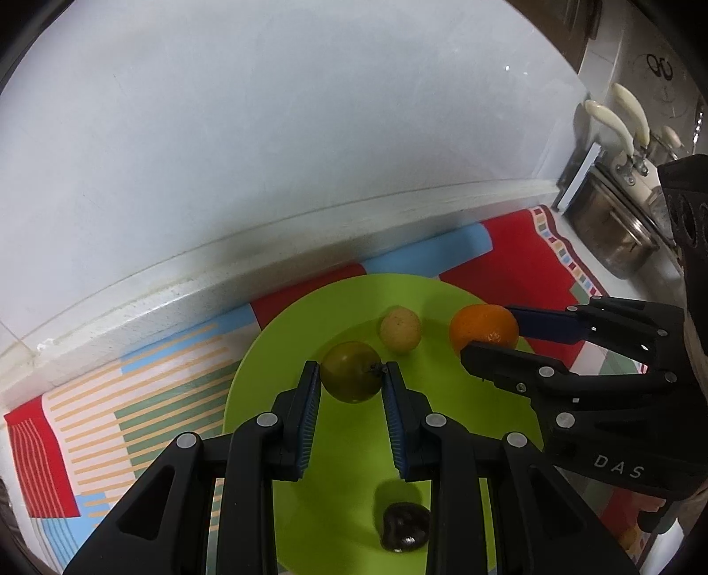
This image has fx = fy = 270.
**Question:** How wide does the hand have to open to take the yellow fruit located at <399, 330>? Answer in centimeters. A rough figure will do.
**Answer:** 3 centimeters

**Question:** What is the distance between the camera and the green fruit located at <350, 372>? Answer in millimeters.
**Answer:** 108 millimeters

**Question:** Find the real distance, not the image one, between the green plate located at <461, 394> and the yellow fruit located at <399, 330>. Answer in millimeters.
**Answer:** 63 millimeters

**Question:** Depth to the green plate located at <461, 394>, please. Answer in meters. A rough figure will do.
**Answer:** 0.17 meters

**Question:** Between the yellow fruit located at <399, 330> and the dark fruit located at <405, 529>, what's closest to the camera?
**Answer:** The dark fruit

